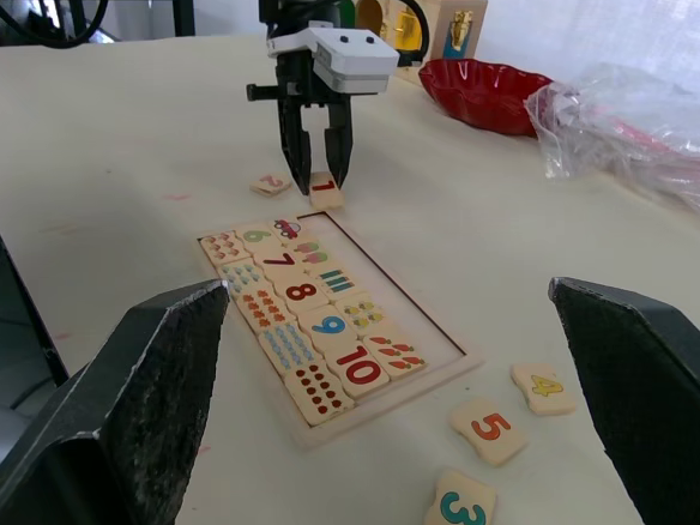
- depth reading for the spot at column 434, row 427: 25 cm.
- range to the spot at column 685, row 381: 6 cm.
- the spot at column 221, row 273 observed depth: 33 cm.
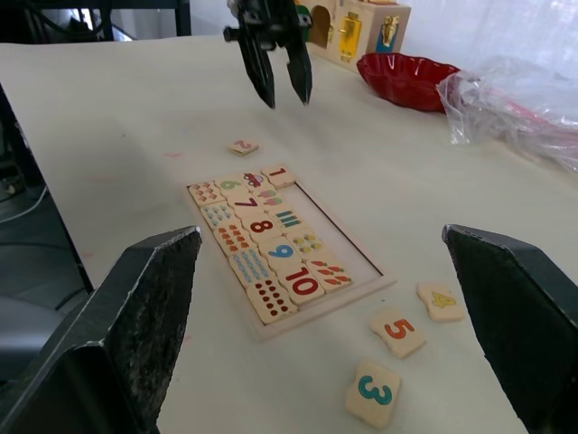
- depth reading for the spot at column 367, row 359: 24 cm.
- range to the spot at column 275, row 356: 23 cm.
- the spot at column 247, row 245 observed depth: 31 cm.
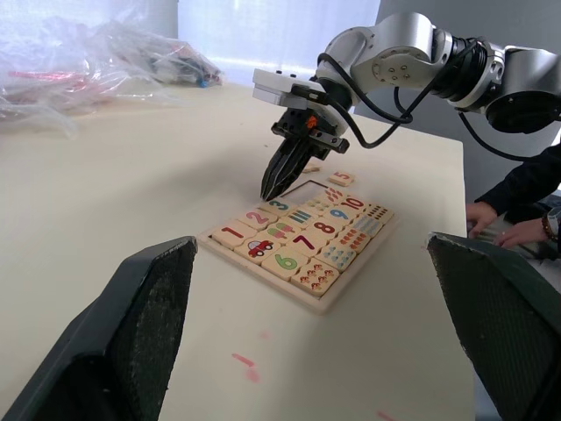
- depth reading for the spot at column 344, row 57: 34 cm.
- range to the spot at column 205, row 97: 72 cm.
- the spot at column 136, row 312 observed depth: 6 cm.
